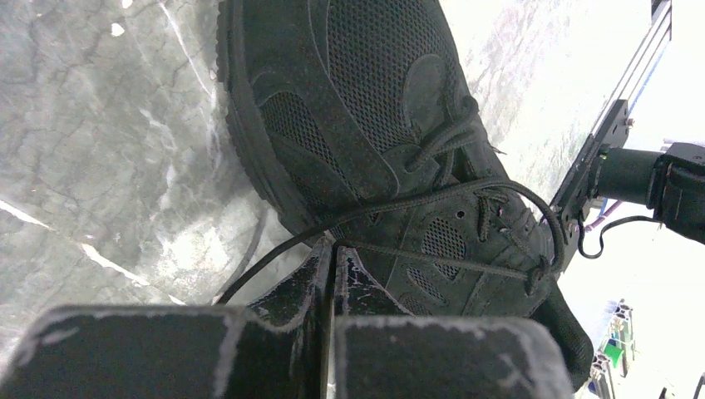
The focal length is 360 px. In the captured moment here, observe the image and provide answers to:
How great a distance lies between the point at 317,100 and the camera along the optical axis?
0.418ft

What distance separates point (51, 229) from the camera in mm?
128

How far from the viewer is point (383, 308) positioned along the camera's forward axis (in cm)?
7.9

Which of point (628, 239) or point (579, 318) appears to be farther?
point (628, 239)

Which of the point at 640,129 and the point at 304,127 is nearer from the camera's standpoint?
the point at 304,127

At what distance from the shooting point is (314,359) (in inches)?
2.64

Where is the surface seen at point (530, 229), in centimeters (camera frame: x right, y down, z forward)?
(8.0, 1.3, 16.0)

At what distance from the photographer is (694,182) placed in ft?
1.155

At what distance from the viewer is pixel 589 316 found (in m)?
0.617

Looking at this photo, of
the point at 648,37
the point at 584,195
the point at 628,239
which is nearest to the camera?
the point at 584,195

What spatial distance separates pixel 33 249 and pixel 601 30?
510 millimetres

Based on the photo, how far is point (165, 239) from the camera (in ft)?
0.503

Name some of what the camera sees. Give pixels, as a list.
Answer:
- thin black lace (465, 187)

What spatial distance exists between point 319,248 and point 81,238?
0.300ft

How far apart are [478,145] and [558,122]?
28.0 centimetres

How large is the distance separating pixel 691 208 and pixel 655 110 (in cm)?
31.8

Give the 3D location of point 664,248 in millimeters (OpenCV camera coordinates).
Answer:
(773, 116, 876)

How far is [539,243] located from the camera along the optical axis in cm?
16.2
